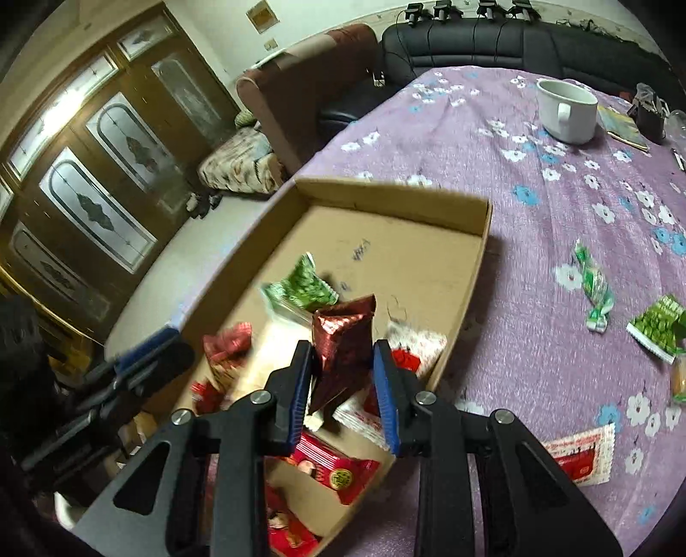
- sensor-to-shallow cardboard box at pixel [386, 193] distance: 209 mm
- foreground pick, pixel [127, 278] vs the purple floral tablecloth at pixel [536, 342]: The purple floral tablecloth at pixel [536, 342]
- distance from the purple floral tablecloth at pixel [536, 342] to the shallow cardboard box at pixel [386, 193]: 162 mm
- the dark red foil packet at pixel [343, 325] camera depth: 116 mm
